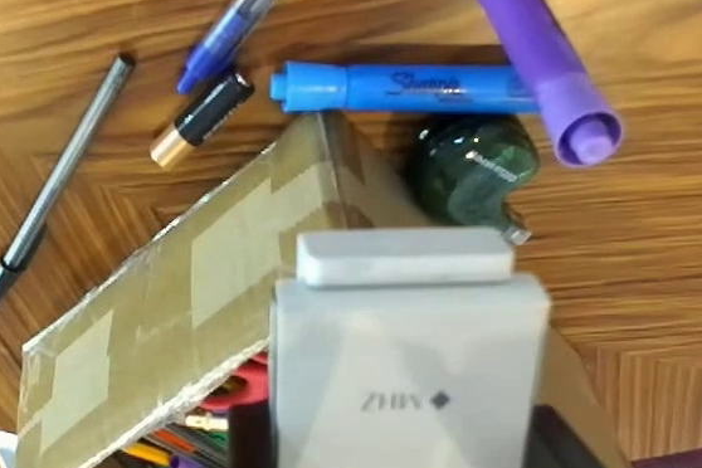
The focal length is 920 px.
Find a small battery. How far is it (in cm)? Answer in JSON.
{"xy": [215, 102], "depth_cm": 34.5}
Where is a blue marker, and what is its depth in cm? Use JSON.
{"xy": [311, 87], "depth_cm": 33.9}
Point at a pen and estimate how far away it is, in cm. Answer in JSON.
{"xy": [32, 232], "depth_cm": 39.0}
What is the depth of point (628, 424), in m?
0.531
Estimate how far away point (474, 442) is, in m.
0.153
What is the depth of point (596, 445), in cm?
40.4
